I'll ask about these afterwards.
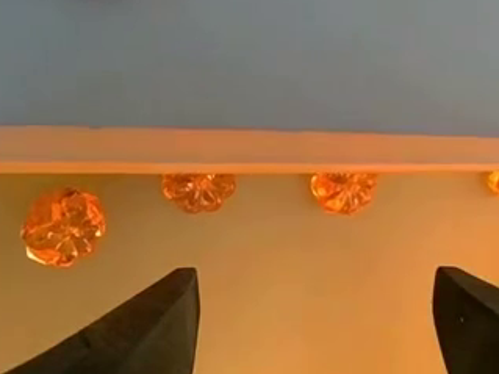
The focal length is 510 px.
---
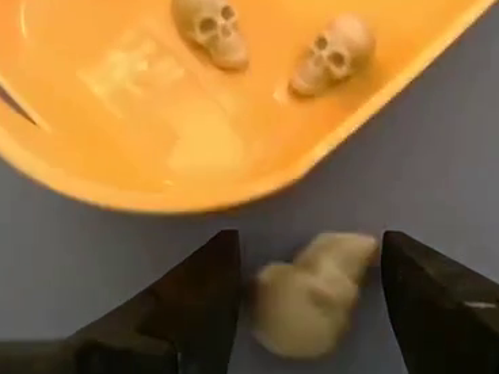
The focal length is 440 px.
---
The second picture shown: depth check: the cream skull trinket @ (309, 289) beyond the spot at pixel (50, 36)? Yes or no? no
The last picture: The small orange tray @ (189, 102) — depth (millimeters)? The small orange tray @ (189, 102) lies at roughly 114 millimetres from the camera.
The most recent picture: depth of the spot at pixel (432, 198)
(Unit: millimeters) From the lens, the spot at pixel (432, 198) is about 113 millimetres away.
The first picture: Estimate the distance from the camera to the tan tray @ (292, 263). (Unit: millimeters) The tan tray @ (292, 263) sits 189 millimetres from the camera.
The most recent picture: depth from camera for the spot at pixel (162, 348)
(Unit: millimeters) The camera is separated from the spot at pixel (162, 348) by 55 millimetres.
